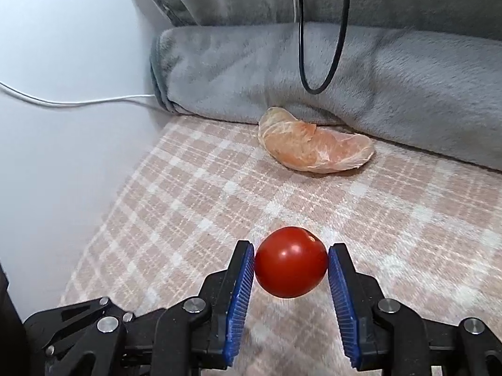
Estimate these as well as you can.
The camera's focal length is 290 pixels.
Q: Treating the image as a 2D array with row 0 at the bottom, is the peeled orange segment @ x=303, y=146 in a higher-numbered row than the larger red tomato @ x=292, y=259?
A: Yes.
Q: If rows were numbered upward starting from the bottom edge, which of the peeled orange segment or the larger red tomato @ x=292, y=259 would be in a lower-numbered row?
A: The larger red tomato.
